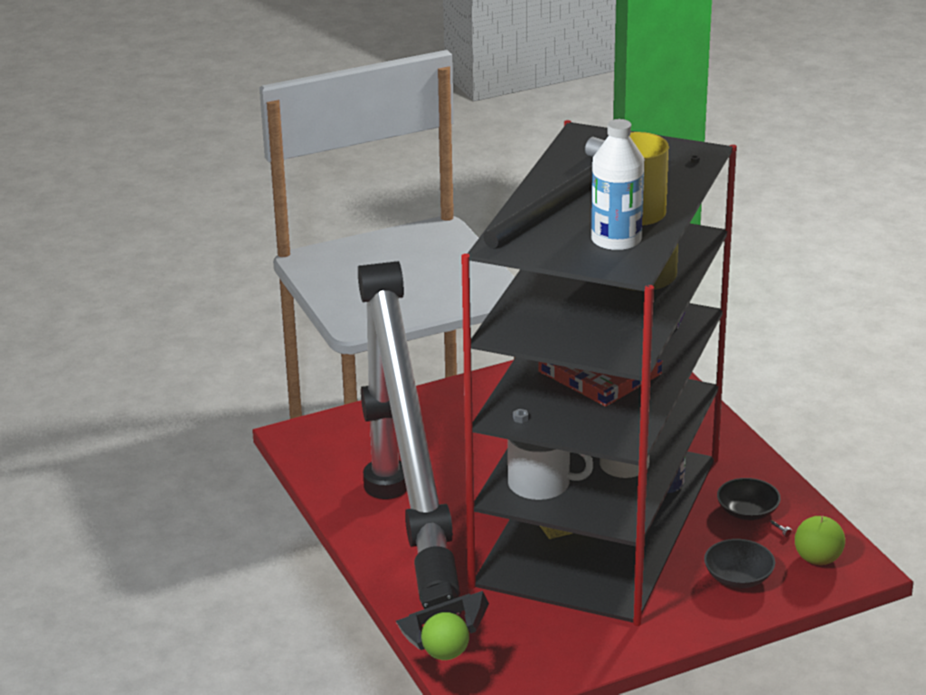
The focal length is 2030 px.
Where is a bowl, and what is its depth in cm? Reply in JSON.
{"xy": [748, 498], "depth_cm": 315.8}
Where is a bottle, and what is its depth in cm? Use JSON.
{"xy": [618, 189], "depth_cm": 265.6}
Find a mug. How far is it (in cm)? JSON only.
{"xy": [541, 471], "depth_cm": 290.1}
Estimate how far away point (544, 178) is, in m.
2.88
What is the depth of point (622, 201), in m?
2.67
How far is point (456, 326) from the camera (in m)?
4.12
